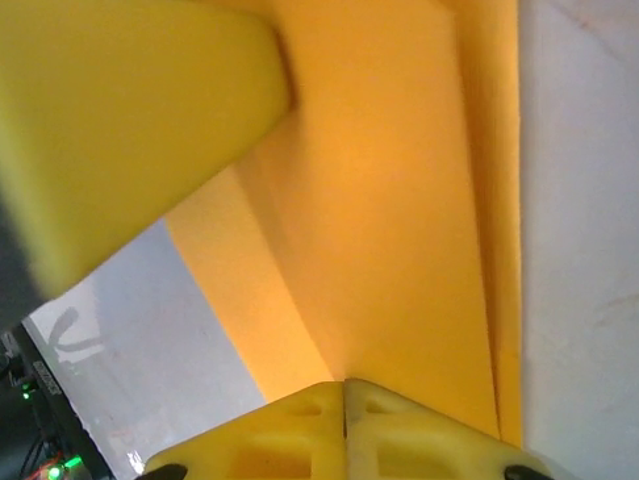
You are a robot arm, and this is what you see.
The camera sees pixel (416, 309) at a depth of 0.075 metres.
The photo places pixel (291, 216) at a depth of 0.091 metres.
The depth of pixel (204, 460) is 0.066 metres.
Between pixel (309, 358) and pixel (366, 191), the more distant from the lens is pixel (309, 358).
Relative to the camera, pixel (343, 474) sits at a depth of 0.063 metres.
